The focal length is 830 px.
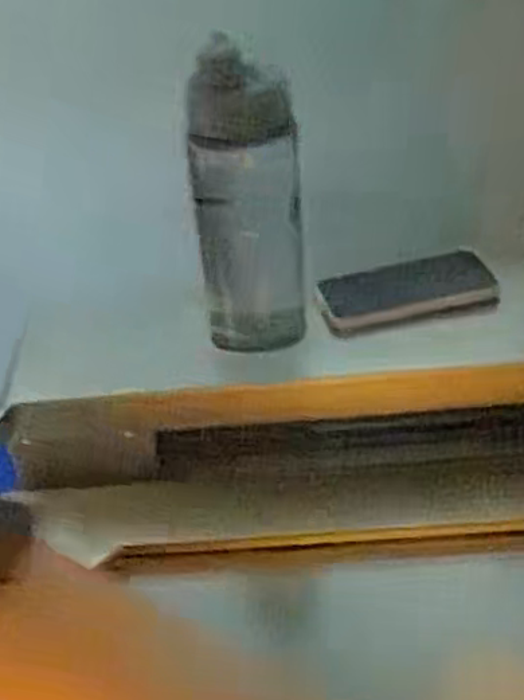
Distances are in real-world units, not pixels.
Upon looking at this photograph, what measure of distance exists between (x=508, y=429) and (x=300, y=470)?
0.198m

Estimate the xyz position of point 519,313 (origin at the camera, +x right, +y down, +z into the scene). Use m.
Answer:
(0.232, -0.031, 0.760)

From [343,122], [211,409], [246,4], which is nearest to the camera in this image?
[246,4]

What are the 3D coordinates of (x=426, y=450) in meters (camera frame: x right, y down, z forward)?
(0.157, 0.097, 0.787)

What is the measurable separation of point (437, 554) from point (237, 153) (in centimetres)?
37.3

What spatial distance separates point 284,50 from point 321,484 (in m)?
0.393

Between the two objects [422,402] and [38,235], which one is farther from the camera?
[38,235]

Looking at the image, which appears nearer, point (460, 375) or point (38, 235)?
point (460, 375)

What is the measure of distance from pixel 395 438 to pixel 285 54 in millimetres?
364

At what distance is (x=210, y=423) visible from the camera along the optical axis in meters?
0.749

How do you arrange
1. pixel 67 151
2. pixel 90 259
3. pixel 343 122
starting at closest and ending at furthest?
1. pixel 343 122
2. pixel 67 151
3. pixel 90 259

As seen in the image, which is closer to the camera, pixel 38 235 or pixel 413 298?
pixel 413 298

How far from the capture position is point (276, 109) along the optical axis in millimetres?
618

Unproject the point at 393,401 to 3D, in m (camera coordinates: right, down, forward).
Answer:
(0.115, 0.046, 0.729)

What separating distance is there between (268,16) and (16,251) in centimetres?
71.0

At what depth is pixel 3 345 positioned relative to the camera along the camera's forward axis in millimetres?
1426

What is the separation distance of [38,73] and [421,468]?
591mm

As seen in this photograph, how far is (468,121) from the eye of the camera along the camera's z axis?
848mm

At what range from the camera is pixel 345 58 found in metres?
0.750

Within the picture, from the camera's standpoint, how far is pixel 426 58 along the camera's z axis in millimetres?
774

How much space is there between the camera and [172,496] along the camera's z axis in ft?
2.497

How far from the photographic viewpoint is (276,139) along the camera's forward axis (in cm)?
62.8

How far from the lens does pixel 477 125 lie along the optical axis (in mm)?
858
